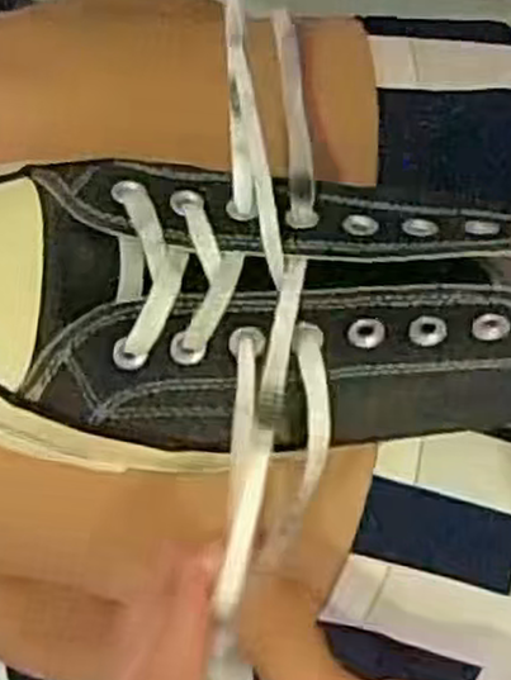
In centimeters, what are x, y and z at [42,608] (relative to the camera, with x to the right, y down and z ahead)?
(-9.1, 11.2, 41.7)

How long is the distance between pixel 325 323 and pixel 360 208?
45 mm

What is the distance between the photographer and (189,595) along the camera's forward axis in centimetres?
28.7

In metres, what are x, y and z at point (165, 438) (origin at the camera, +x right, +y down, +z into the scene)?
(-0.030, 0.032, 0.319)

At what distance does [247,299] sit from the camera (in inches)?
12.01

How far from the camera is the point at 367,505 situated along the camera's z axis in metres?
0.376

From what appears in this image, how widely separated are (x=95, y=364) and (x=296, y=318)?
0.064 meters

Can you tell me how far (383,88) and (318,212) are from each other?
10.2 cm

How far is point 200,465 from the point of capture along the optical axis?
331 millimetres

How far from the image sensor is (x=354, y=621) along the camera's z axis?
1.252ft

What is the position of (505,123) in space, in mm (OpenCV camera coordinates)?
(100, -88, 387)

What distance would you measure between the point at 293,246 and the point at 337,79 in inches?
4.45

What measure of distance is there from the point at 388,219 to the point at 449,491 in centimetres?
12.2

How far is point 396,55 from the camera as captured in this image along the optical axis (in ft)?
1.311

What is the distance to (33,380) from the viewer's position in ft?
0.977

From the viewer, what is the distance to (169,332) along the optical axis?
12.01 inches

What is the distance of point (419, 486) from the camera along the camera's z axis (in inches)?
15.02

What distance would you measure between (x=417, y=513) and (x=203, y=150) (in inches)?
6.50
